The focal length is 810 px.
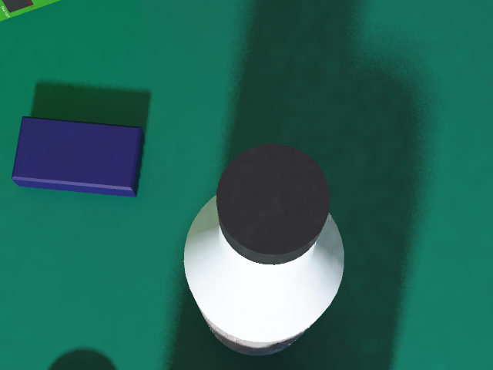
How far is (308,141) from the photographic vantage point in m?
0.458

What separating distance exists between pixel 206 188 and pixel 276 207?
0.792 feet

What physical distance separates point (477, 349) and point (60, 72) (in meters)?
0.279

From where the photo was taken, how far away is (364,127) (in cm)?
46.1

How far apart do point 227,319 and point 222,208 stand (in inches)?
3.48

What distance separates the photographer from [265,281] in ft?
0.833

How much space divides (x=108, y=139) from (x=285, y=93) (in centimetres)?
10.5

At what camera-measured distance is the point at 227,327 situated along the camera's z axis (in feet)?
0.967

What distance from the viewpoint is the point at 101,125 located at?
441 mm

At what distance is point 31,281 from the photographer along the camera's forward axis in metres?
0.438

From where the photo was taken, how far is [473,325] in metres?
0.433

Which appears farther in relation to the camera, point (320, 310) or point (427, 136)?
point (427, 136)

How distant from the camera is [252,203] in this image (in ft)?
0.695

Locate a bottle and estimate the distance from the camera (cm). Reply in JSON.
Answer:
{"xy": [265, 250], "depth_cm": 20.9}

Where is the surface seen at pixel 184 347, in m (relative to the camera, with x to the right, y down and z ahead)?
(-0.033, 0.086, 0.429)

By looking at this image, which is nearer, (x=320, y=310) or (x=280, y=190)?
(x=280, y=190)

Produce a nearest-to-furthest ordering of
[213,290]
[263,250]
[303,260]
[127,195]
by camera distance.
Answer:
[263,250] → [303,260] → [213,290] → [127,195]

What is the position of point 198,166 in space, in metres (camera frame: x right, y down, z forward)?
(-0.027, -0.011, 0.454)
